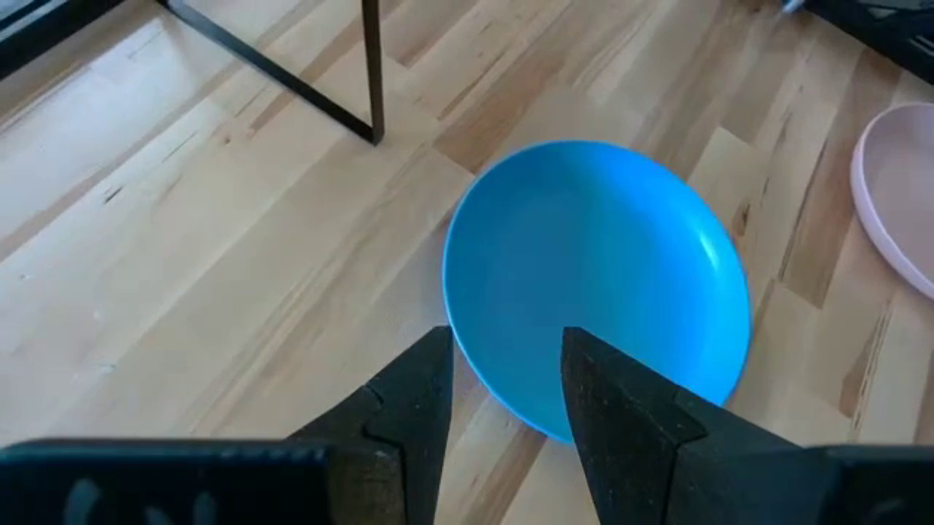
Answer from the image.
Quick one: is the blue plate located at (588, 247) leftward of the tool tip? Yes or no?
No.

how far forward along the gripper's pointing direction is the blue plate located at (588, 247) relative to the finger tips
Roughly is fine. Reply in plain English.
The forward distance from the fingertips along the tool axis to the blue plate located at (588, 247) is 8 inches.

